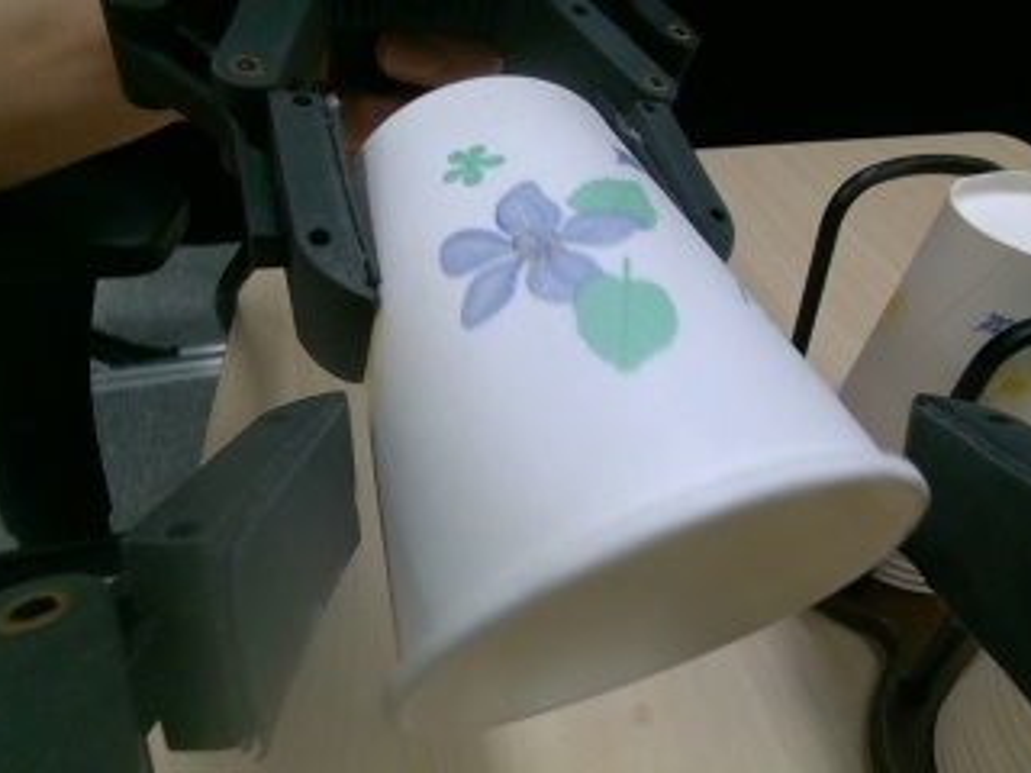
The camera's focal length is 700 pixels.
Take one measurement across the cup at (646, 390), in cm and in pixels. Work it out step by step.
True size ≈ 4.6 cm
Endpoints: (373, 410), (817, 379)
Size in pixels = √((817 − 373)² + (410 − 379)²) = 445 px
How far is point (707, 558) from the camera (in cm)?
5.8
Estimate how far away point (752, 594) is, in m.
0.081
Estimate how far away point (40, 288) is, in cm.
35.4
